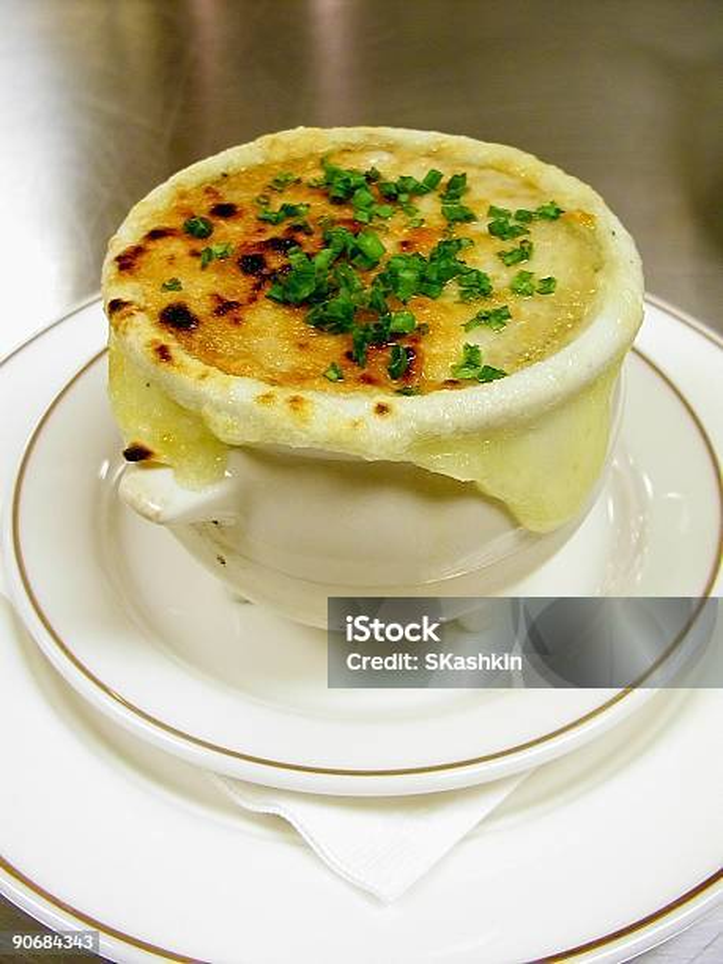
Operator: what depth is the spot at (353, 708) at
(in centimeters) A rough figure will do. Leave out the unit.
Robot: 36
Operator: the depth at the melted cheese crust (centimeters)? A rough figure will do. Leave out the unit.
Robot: 34
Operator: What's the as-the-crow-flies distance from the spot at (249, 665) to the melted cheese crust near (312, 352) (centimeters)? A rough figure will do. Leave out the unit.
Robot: 7
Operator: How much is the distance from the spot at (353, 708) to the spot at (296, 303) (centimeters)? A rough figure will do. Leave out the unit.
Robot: 8
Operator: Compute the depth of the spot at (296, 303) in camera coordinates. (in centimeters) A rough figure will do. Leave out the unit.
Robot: 36
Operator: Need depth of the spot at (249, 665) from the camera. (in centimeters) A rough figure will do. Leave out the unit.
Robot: 37
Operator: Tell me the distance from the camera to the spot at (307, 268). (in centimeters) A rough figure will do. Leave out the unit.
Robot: 36
